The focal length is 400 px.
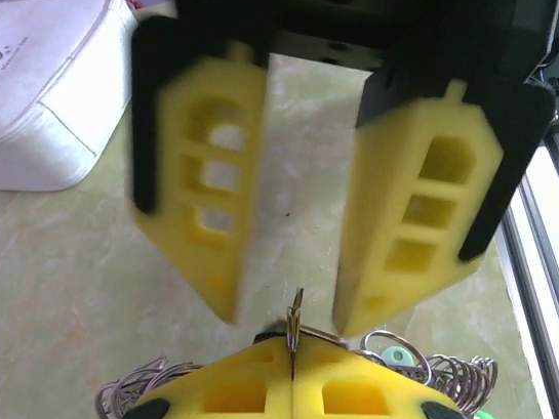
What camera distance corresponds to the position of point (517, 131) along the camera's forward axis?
7.5cm

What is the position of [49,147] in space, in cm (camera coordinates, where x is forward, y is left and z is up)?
(41.0, 23.3, 6.3)

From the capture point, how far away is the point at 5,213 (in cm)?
45.9

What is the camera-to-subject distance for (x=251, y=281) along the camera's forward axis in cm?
32.9

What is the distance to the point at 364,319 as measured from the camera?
95mm

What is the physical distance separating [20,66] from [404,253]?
1.624 ft

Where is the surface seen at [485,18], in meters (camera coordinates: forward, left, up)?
(0.068, -0.036, 0.033)

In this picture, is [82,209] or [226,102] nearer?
[226,102]

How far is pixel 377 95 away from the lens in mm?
112

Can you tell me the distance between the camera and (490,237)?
8.6 centimetres

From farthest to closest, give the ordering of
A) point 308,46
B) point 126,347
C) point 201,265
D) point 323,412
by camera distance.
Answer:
point 126,347 > point 308,46 > point 201,265 > point 323,412

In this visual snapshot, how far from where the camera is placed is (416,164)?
3.09 inches

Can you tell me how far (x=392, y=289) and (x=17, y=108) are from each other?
428 millimetres

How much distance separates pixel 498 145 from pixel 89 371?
0.346 meters

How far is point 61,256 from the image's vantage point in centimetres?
40.1

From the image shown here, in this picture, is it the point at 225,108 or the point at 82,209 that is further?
the point at 82,209

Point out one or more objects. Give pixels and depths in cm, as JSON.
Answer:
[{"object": "white rounded box", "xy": [31, 94], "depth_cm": 40.2}]

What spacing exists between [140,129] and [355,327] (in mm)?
66
